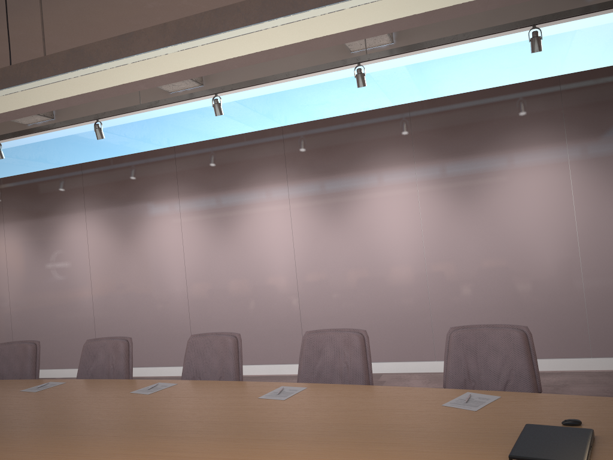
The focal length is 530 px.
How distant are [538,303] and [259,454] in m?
4.40

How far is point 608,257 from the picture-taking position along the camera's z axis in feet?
17.5

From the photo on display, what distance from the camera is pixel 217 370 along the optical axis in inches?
149

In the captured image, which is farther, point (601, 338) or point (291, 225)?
point (291, 225)

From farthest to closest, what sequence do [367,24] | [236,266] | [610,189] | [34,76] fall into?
[236,266] > [610,189] > [34,76] > [367,24]

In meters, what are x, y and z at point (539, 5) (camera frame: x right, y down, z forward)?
(2.44, -2.36, 5.57)

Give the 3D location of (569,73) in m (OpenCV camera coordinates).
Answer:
(2.85, -1.70, 5.76)

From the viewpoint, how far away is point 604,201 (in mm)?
5353

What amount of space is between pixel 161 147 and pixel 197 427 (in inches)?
225

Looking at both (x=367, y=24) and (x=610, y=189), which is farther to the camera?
(x=610, y=189)

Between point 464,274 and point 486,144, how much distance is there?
142cm

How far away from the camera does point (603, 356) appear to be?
5.36 m

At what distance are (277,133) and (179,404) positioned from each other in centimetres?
431

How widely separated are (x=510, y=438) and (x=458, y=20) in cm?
506

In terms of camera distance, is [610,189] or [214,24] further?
[610,189]

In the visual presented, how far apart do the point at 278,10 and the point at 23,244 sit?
7229 mm

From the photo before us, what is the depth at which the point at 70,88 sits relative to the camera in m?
2.59

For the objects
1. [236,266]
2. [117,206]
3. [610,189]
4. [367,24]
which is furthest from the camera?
[117,206]

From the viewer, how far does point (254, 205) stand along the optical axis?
21.9 feet

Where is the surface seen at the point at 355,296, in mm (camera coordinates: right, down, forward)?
(579, 782, 6221)

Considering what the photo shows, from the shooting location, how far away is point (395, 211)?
6063 mm

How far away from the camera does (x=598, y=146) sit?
5.37 metres

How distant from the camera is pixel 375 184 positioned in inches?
242
